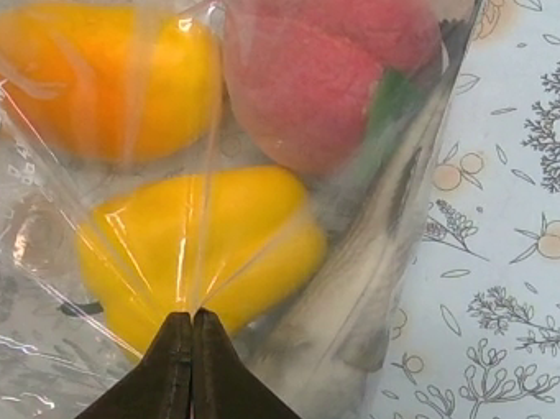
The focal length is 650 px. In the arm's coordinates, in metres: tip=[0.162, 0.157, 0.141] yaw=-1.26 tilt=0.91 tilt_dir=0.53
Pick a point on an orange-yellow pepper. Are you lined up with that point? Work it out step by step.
Orange-yellow pepper: at (104, 81)
Where the gripper would land if lowered straight down: (252, 303)
Gap right in the picture ≈ -0.054 m
Gap up in the picture ≈ 0.078 m
Picture right, in the arm's axes = (cos(yaw), sin(yaw)) = (cos(-1.26), sin(-1.26)) = (0.306, -0.952)
Picture up, in the arm's axes = (-sin(yaw), cos(yaw)) = (0.952, 0.306)
Move = gap right * picture right + gap up * picture up = -0.054 * (0.306, -0.952) + 0.078 * (0.952, 0.306) = (0.058, 0.075) m
Target = tip + move = (0.162, 0.157) + (0.058, 0.075) = (0.220, 0.232) m
Length of the move = sqrt(0.058^2 + 0.075^2) = 0.095 m
Lined up (within 0.02 m)? 0.095 >= 0.02, so no
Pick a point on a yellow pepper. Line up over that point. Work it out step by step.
Yellow pepper: at (196, 237)
Where the gripper would land if lowered straight down: (252, 303)
Gap right in the picture ≈ -0.016 m
Gap up in the picture ≈ 0.022 m
Picture right, in the arm's axes = (cos(yaw), sin(yaw)) = (cos(-1.26), sin(-1.26)) = (0.306, -0.952)
Picture up, in the arm's axes = (-sin(yaw), cos(yaw)) = (0.952, 0.306)
Move = gap right * picture right + gap up * picture up = -0.016 * (0.306, -0.952) + 0.022 * (0.952, 0.306) = (0.016, 0.022) m
Target = tip + move = (0.162, 0.157) + (0.016, 0.022) = (0.178, 0.179) m
Length of the move = sqrt(0.016^2 + 0.022^2) = 0.027 m
Lined up before moving (within 0.02 m)? 0.027 >= 0.02, so no
